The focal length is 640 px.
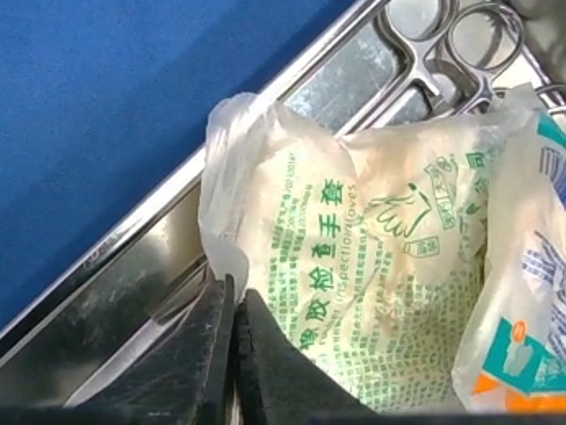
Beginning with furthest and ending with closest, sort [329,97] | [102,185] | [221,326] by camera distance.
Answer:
[329,97] > [102,185] > [221,326]

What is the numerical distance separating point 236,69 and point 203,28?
15mm

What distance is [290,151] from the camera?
154mm

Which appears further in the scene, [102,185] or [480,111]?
[480,111]

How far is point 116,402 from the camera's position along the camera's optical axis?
3.07 inches

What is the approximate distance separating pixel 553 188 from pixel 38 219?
142 mm

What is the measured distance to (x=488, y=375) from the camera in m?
0.163

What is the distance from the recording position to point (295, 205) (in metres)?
0.155

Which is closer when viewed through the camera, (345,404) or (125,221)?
(345,404)

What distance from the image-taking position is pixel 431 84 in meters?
0.211

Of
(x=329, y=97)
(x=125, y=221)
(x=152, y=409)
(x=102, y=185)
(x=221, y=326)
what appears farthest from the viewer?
(x=329, y=97)

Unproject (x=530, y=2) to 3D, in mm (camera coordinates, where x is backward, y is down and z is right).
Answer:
(-212, -68, 80)

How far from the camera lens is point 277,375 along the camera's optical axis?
91 millimetres

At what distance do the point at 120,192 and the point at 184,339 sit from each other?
0.083 meters

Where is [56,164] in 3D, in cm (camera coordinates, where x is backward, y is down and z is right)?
(-17.3, -1.3, -6.2)

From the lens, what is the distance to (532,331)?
171 millimetres

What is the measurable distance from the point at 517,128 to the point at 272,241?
0.264 feet

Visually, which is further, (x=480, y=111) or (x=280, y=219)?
(x=480, y=111)

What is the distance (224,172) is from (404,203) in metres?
0.050

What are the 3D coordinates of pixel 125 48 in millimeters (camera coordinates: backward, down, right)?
(-178, -46, -44)

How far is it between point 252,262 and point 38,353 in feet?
0.227

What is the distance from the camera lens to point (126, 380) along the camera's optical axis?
3.49 inches

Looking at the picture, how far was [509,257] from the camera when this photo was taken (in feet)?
0.544
